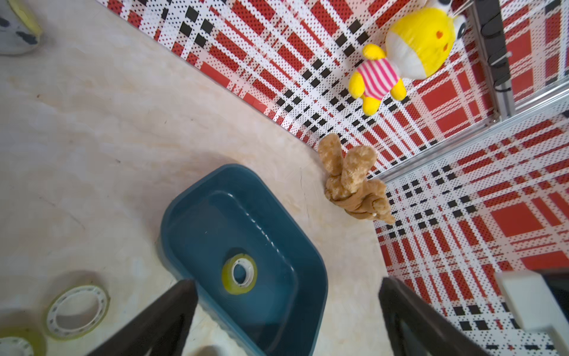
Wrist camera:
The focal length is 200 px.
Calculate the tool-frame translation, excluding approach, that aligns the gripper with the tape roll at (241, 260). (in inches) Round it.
left 3 inches, down 6 inches
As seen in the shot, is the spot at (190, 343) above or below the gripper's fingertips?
below
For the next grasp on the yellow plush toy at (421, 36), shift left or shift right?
right
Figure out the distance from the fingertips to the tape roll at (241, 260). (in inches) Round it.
9 inches
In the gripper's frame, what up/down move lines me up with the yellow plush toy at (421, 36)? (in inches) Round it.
up 5 inches
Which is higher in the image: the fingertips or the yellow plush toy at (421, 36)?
the yellow plush toy at (421, 36)
